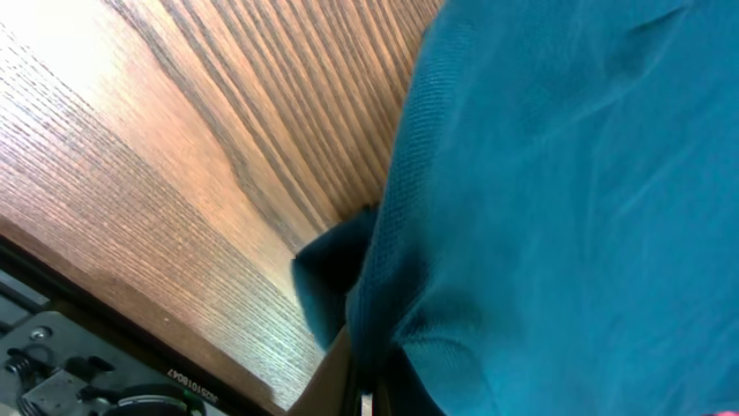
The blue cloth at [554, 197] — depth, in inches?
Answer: Estimated at 11.1in.
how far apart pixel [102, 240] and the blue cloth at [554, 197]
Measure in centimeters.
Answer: roughly 30.1cm
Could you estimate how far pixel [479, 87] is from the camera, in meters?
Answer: Estimated at 0.221m.
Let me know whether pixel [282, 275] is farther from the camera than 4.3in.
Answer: yep
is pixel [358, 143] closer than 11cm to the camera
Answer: nope
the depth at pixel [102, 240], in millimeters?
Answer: Estimated at 210mm.
